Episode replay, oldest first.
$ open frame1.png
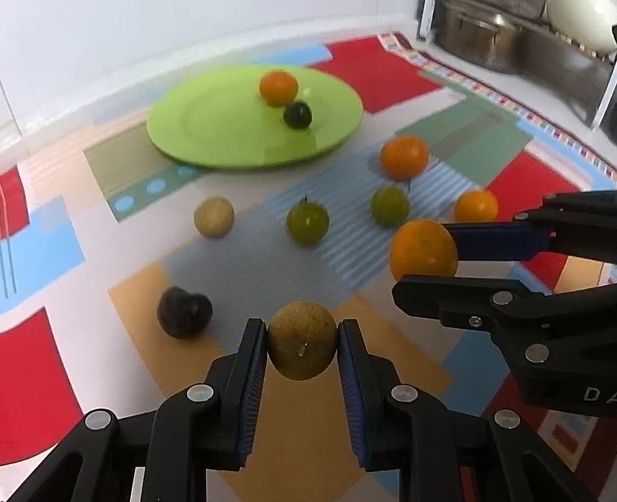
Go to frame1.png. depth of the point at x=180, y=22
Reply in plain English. Around 32 centimetres.
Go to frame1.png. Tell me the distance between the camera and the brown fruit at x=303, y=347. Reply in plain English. 11 centimetres or so.
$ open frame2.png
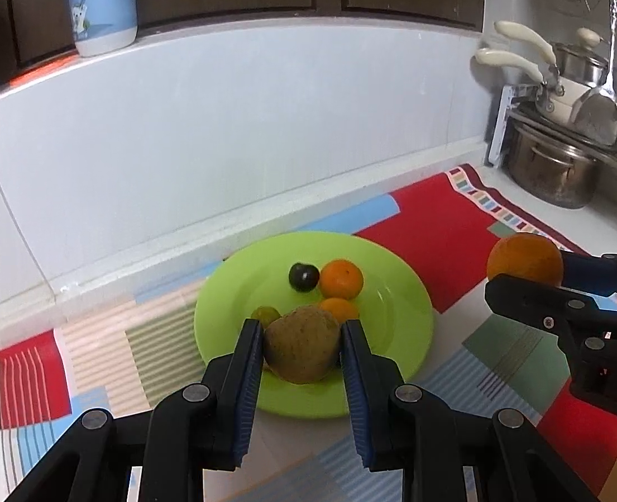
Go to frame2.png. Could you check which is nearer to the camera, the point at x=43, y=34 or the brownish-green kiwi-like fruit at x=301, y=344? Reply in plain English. Closer: the brownish-green kiwi-like fruit at x=301, y=344
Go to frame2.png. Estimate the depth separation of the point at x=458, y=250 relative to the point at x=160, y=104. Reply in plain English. 14 centimetres behind.
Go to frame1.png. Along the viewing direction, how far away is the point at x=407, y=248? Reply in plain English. Maybe 14 centimetres.
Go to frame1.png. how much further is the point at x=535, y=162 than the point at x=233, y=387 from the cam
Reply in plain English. About 24 centimetres.
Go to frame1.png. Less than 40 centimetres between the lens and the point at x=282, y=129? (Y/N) Y.
